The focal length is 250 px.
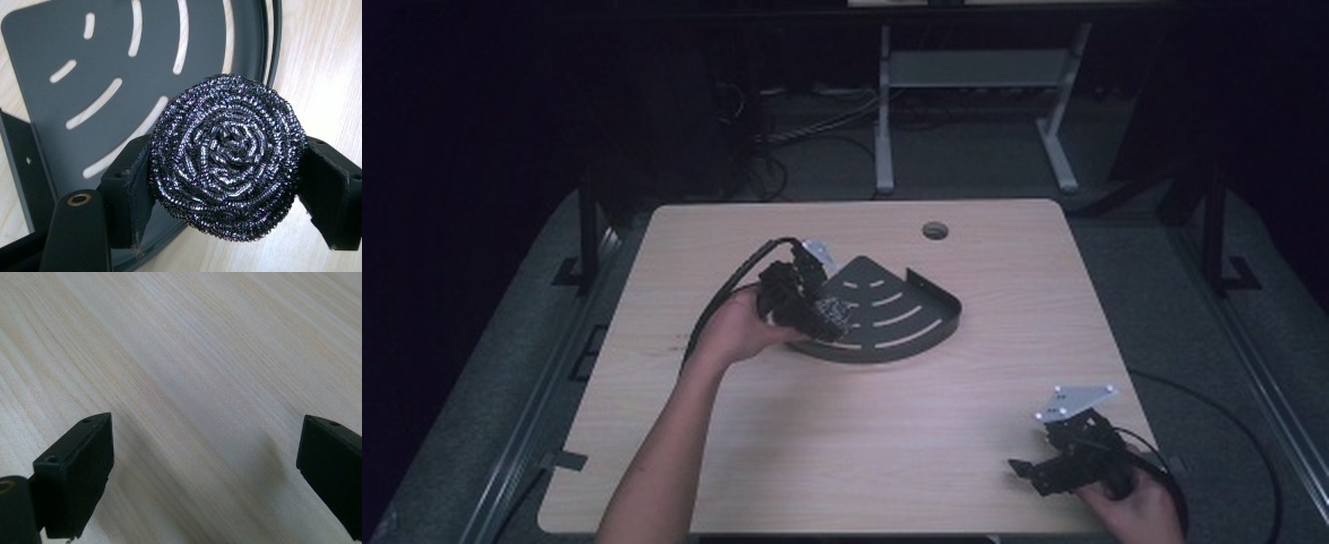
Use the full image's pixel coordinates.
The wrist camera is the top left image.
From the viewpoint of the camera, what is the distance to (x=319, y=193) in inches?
3.03

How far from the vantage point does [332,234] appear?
0.07 meters

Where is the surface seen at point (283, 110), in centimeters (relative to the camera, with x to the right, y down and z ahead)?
(3.5, -0.9, 8.2)

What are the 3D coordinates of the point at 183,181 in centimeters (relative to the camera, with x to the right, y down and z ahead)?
(0.1, 1.5, 8.2)

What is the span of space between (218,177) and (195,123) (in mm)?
19

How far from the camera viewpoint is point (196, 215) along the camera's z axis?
3.19 inches

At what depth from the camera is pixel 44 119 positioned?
0.20 m

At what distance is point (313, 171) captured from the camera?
0.08 metres

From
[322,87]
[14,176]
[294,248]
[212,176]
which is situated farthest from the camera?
[322,87]

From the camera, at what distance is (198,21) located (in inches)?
8.49

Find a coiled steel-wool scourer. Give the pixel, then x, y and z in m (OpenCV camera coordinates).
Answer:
(226, 164), at (0.015, 0.009, 0.080)

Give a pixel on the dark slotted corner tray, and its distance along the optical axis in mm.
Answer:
(65, 51), 212 mm

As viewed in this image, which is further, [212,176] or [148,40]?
[148,40]

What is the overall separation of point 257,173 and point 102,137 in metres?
0.15

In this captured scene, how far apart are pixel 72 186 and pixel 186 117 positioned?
0.14m

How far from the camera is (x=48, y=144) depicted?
0.644ft

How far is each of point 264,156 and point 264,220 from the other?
0.070 ft

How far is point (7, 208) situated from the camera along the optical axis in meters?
0.19

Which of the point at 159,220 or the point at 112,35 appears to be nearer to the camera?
the point at 159,220
